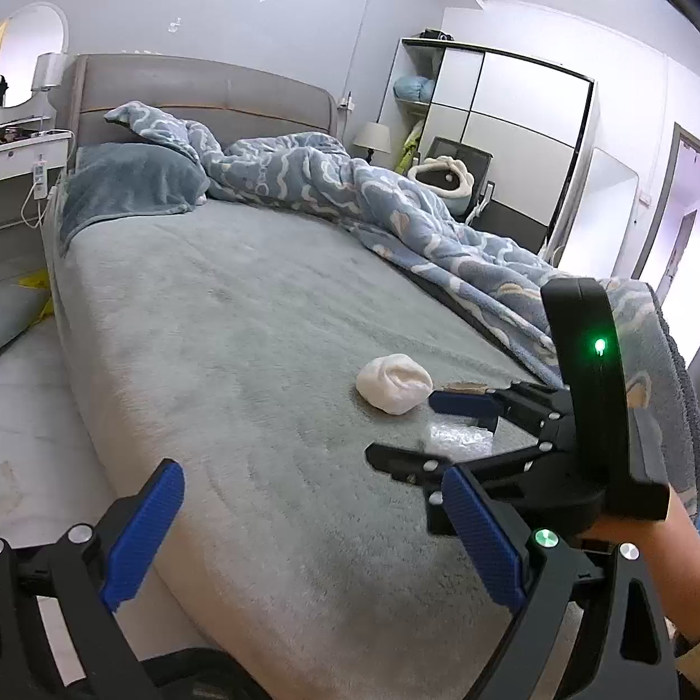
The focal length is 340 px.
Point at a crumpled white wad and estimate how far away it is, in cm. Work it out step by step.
Pixel: (395, 383)
Edge pixels: (367, 363), (420, 404)
Size in pixels = √((420 - 367)² + (404 - 363)²) = 67 px
Actual size ≈ 6.2 cm
Depth = focal length · actual size / size in pixels = 340 · 6.2 / 67 = 31.5 cm
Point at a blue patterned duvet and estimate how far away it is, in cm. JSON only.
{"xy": [396, 211], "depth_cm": 67.1}
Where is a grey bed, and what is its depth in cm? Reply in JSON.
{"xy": [230, 346], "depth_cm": 34.7}
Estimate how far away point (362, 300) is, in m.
0.502
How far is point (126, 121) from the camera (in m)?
0.853
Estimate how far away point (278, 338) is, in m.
0.371
